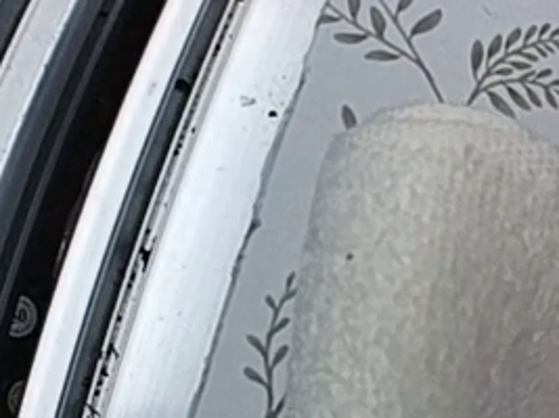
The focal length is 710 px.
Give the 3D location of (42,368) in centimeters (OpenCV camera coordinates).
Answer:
(-4.9, 3.1, 13.9)

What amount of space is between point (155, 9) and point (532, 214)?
102mm

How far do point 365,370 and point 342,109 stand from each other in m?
0.07

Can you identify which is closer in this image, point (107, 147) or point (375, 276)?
point (375, 276)

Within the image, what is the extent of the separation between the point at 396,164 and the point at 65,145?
88 millimetres

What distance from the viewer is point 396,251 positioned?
3.14 inches

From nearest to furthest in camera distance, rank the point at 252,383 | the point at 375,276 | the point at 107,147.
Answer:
the point at 375,276, the point at 252,383, the point at 107,147

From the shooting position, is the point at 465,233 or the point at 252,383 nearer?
the point at 465,233

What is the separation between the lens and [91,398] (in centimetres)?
13.6

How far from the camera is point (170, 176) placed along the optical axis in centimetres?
14.5

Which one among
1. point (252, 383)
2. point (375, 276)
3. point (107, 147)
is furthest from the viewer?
point (107, 147)

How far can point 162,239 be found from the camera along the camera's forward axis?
0.447 feet

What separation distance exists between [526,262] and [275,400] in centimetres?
6.1

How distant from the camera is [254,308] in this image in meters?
0.13

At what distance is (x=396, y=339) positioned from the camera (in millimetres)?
77

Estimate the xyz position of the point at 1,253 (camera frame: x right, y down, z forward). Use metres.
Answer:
(-0.056, 0.008, 0.138)

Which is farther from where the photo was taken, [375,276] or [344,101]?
[344,101]

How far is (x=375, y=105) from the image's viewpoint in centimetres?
13.7

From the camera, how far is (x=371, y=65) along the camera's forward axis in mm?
139

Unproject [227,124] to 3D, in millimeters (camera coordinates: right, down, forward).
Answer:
(-10, -16, 138)

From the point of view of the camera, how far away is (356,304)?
7.9cm

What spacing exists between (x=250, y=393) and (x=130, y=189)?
0.162ft

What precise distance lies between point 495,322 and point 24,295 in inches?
4.02
